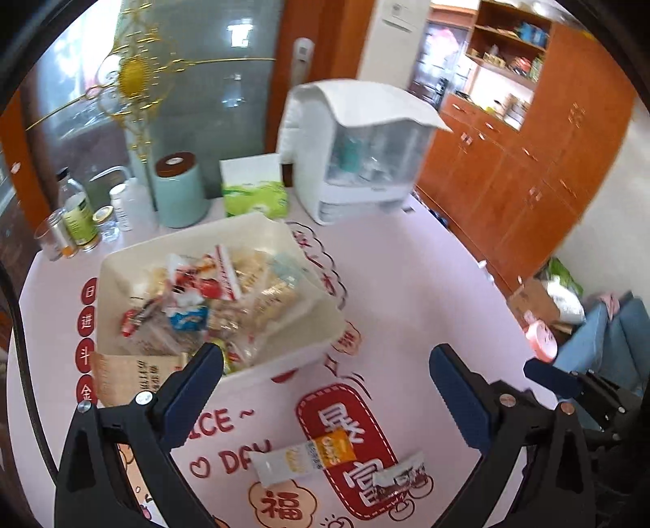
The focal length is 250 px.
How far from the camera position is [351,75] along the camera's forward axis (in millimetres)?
414

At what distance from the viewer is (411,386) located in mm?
333

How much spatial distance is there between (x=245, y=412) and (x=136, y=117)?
22.01 inches

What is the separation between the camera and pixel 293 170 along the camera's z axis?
0.531 meters

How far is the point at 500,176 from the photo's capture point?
52.35 inches

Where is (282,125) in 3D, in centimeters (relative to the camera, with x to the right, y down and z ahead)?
(-8.2, -29.9, 42.9)

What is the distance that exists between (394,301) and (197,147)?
518 millimetres

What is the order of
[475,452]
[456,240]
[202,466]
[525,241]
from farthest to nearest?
[525,241], [456,240], [475,452], [202,466]

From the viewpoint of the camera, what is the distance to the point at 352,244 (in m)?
0.503

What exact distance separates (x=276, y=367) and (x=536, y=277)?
154.3 centimetres

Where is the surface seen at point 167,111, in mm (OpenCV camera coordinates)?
(-314, -329, 347)

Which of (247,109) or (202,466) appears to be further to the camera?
(247,109)

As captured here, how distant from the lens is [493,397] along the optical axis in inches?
2.45

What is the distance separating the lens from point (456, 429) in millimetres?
291

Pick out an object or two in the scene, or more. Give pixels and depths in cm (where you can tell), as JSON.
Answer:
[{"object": "green tissue box", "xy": [254, 191], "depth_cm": 45.9}, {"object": "small dark-printed packet", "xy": [400, 475], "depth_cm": 23.0}, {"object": "brown paper pack", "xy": [134, 374], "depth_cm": 19.7}, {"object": "mint canister", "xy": [179, 191], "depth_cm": 39.1}, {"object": "white cabinet-like container", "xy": [358, 154], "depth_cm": 42.6}, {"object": "cream bin", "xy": [284, 368]}]

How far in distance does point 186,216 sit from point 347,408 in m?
0.447

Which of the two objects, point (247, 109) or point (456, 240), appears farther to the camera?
point (456, 240)

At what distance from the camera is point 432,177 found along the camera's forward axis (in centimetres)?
192.0
